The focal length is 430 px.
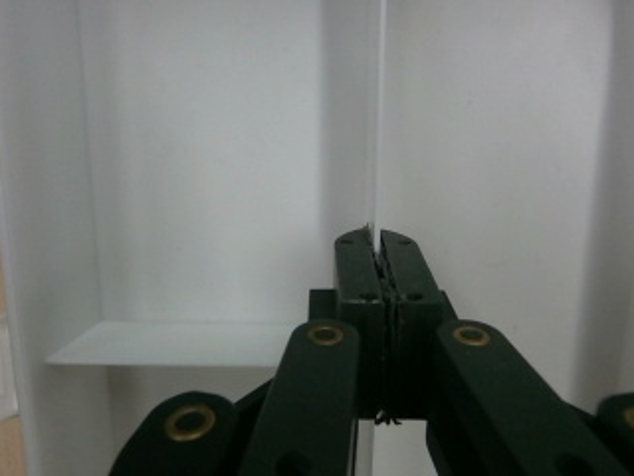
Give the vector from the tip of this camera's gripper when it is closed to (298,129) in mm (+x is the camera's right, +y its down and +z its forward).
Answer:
(-20, -48, 55)

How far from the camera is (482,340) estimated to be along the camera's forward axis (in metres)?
0.07

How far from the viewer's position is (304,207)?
0.557 feet

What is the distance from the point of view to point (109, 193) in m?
0.17

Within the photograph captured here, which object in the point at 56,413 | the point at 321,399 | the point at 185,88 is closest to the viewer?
the point at 321,399

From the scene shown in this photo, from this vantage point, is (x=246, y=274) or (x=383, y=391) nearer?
(x=383, y=391)

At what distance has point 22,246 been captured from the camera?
123 mm

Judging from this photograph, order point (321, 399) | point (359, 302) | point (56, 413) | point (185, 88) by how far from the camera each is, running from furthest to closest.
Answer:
point (185, 88), point (56, 413), point (359, 302), point (321, 399)

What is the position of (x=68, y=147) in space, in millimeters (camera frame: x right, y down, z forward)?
(-88, -32, 156)

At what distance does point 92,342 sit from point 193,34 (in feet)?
0.39

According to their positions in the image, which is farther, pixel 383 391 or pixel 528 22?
pixel 528 22

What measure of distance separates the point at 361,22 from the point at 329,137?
4.4 centimetres

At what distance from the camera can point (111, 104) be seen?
6.61 inches

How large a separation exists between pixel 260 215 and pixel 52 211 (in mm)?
70

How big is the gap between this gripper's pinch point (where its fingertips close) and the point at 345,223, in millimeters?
59

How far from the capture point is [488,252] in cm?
17.1

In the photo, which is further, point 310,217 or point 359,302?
point 310,217

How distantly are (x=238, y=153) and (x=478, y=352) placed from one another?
0.12 m

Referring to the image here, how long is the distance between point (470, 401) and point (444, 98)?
0.431 feet

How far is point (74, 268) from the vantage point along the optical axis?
15.9cm

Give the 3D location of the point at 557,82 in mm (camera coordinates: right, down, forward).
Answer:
(93, -60, 162)

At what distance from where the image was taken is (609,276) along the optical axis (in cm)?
17.0

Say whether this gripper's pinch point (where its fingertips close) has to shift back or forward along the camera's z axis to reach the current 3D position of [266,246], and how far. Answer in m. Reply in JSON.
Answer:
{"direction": "forward", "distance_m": 0.060}

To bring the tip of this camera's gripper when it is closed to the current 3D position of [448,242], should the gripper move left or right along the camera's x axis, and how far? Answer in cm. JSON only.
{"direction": "right", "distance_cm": 3.9}

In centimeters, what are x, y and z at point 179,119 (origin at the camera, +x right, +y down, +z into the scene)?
(-5.3, -4.5, 16.8)

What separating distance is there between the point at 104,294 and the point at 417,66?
0.15 meters

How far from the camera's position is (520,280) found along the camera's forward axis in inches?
6.77
